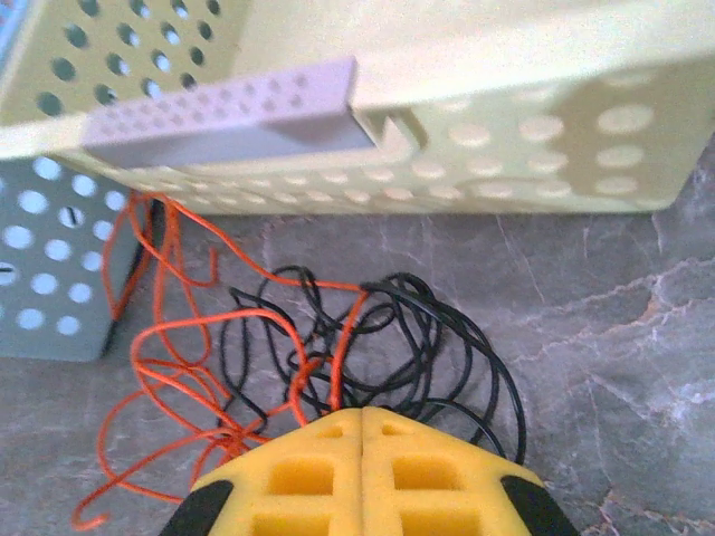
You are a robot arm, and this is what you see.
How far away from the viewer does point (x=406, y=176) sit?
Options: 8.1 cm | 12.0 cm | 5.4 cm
12.0 cm
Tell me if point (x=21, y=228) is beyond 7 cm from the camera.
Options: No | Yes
Yes
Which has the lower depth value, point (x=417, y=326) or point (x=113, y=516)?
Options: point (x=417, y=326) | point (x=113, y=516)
point (x=417, y=326)
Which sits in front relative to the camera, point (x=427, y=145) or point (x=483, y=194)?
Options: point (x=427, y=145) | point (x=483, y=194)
point (x=427, y=145)
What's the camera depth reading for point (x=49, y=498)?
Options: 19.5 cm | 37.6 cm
19.5 cm
